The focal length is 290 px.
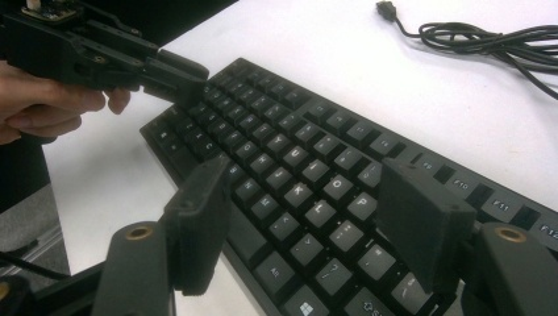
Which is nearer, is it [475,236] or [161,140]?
[475,236]

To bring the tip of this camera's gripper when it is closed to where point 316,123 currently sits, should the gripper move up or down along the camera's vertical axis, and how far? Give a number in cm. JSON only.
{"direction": "up", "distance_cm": 3.4}

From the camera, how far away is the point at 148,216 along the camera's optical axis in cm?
22.0

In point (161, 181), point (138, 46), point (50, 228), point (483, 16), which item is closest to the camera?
point (138, 46)

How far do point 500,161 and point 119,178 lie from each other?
0.962 feet

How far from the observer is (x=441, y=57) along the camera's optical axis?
0.811 ft

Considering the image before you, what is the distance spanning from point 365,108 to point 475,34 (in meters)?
0.113

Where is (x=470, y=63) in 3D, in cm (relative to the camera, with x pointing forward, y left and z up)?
(23.2, -15.8, 7.8)

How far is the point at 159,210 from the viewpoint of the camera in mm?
221

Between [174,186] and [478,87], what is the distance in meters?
0.249

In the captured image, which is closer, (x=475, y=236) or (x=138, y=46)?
(x=475, y=236)

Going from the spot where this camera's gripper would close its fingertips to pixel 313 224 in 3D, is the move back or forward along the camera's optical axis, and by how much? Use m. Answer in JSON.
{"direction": "forward", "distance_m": 0.043}

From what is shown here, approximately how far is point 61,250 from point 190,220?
4.433ft

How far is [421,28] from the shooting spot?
26.4 cm

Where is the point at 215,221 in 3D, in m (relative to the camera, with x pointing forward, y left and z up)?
(0.081, 0.018, -0.018)

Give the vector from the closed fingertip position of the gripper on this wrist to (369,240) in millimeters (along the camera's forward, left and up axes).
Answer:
(31, -37, -32)

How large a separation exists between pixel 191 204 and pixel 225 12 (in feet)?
1.499

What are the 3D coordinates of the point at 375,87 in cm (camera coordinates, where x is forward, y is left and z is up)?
(24.5, -8.4, 6.2)

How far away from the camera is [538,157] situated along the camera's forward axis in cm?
16.7

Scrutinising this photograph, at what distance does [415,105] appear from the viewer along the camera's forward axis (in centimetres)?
21.9

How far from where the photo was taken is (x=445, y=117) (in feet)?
0.671

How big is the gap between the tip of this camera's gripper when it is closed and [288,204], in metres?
0.060

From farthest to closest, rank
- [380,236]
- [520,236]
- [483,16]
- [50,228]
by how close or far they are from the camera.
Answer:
[50,228]
[483,16]
[380,236]
[520,236]

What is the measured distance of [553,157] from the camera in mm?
165

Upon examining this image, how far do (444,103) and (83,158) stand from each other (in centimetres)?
33.8

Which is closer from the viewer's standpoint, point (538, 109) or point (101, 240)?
point (538, 109)

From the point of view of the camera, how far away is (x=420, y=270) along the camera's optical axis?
2.99 inches
